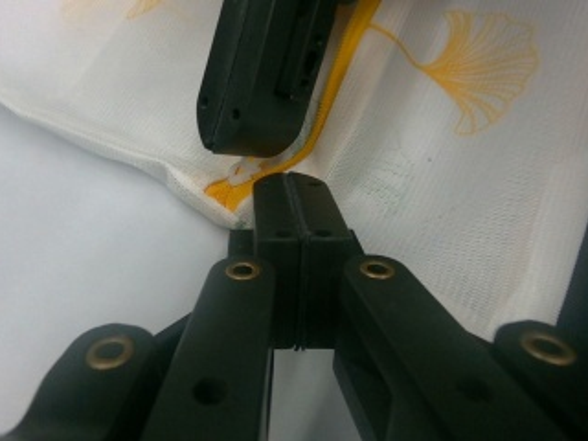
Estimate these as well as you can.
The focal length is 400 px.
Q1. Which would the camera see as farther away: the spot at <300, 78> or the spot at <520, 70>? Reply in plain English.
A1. Of the spot at <300, 78> and the spot at <520, 70>, the camera is farther from the spot at <520, 70>.

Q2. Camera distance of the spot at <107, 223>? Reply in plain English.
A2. The spot at <107, 223> sits 11.9 centimetres from the camera.

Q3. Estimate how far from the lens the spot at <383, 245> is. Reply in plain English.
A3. The estimated depth of the spot at <383, 245> from the camera is 11.3 centimetres.

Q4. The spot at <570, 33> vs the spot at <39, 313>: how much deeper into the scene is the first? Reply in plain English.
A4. The spot at <570, 33> is more remote from the camera than the spot at <39, 313> by 2.9 centimetres.

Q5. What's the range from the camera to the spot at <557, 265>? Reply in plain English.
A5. The distance from the camera to the spot at <557, 265> comes out to 10.8 centimetres.

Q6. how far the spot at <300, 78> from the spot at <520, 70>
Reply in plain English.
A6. Between the spot at <300, 78> and the spot at <520, 70>, the distance is 7.9 centimetres.

